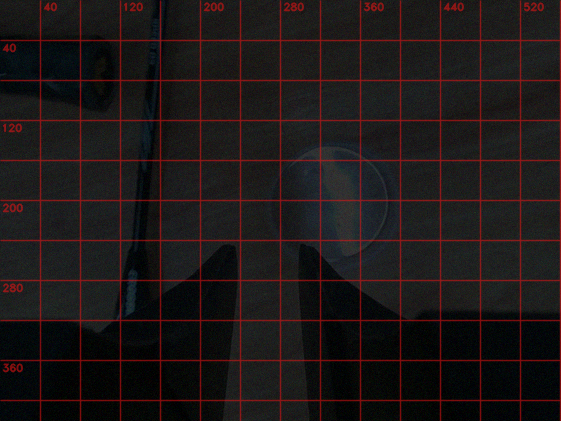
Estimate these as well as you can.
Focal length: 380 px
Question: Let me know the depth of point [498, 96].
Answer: 18.5cm from the camera.

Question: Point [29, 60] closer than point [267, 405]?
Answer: Yes.

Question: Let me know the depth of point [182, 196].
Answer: 19.2cm from the camera.

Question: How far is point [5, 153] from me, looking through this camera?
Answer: It's about 18.6cm away.

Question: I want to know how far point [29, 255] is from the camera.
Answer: It's 19.7cm away.

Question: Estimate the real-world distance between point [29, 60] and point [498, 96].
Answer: Roughly 21.1cm.

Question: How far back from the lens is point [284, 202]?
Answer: I'd say 19.4cm.

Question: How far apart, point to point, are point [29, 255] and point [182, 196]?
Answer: About 9.1cm, straight-line.

